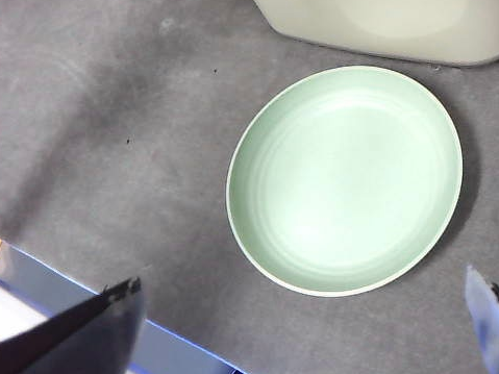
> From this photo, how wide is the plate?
approximately 7.7 in
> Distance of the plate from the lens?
approximately 15.7 in
